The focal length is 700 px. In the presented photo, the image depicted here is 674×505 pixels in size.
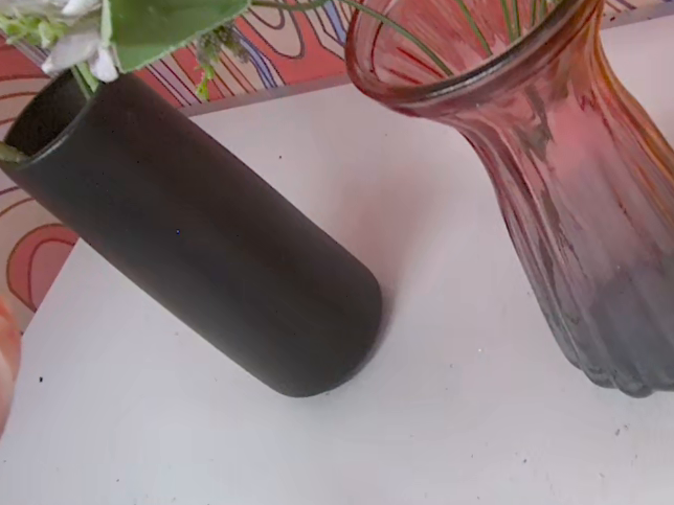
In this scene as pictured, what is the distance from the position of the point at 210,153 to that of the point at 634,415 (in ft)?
0.870

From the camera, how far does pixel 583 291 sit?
29.5 centimetres

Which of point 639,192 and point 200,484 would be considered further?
point 200,484

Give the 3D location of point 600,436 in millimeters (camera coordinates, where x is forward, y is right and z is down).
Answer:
(348, 138, 91)

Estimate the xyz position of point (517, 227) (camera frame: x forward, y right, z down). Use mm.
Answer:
(292, 77, -10)

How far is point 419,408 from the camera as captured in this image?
43.7cm

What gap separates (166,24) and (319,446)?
0.958ft

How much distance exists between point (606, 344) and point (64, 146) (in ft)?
0.873

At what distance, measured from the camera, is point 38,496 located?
2.081ft

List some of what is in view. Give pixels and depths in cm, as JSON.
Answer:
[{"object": "black vase", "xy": [192, 248], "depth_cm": 42.7}]

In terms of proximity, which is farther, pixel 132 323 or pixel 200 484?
pixel 132 323

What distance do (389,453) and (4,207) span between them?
0.578 m

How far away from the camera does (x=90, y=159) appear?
15.22 inches

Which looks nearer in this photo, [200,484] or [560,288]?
[560,288]

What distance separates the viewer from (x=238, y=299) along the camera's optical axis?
0.448 m

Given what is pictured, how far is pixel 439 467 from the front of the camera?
1.326 ft

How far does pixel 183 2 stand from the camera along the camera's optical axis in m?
0.252

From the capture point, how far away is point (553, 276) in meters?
0.300
